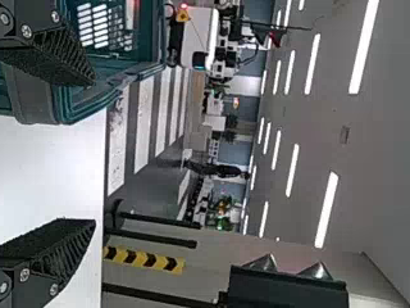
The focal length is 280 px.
Need to know how much deeper point <387, 251> is than the crate at pixel <146, 72>.
(A) 0.7 m
(B) 1.2 m
(C) 2.3 m
(D) 4.4 m
C
What is the range offset of point <317, 198> behind point <359, 208>?
(A) 1.4 m
(B) 3.7 m
(C) 2.3 m
A
Find the depth of point <291, 184>.
(A) 2.0 m
(B) 3.6 m
(C) 6.5 m
C
By what amount is point <237, 121> deeper than point <371, 227>?
(A) 78.8 m
(B) 9.2 m
(C) 38.6 m
(D) 18.9 m
B
